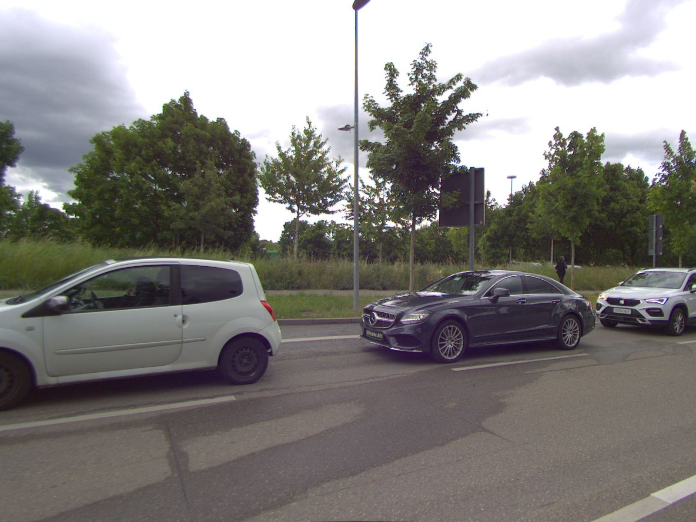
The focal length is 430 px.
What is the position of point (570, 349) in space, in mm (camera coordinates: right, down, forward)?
(3974, 1508, 7479)

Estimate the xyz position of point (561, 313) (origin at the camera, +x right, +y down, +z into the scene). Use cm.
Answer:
(398, 94, 783)

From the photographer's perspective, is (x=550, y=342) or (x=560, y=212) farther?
(x=560, y=212)

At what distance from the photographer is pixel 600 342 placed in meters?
8.06

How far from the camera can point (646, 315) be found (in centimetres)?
991

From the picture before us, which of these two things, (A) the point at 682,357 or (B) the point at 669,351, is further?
(B) the point at 669,351

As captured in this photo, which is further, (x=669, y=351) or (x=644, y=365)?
(x=669, y=351)

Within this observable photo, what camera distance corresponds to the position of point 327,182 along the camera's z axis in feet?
59.8

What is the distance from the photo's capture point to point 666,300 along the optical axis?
9.86 meters

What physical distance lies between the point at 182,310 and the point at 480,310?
14.4 feet

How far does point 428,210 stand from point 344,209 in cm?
1066

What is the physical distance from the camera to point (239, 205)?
76.8ft

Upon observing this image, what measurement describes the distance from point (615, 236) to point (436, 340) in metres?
34.9

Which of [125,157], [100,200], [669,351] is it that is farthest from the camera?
[100,200]

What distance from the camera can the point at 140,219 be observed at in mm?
20425

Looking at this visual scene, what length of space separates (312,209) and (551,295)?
1305cm

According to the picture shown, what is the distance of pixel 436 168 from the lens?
41.5 ft

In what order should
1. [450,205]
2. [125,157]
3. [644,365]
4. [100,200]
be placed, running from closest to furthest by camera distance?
1. [644,365]
2. [450,205]
3. [125,157]
4. [100,200]

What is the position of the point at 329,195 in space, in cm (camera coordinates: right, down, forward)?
(-84, -288, 1984)

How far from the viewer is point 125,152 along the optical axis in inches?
845

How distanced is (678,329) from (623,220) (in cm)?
2523

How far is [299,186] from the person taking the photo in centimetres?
1767

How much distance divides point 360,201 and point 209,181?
7.98 metres
